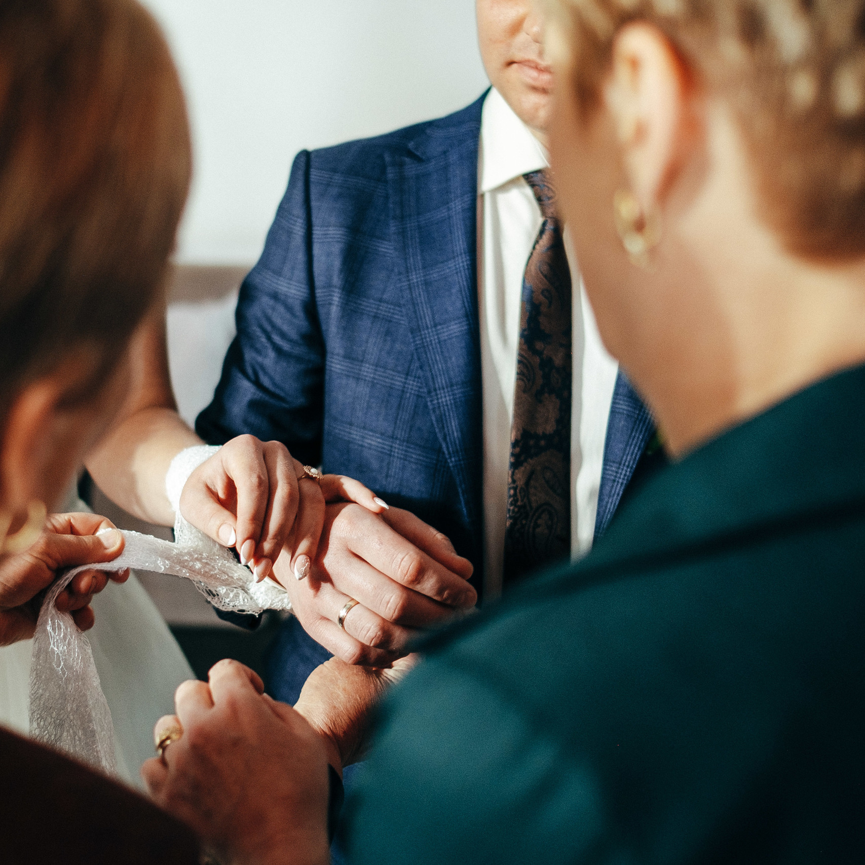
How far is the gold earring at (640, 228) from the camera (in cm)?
43.0
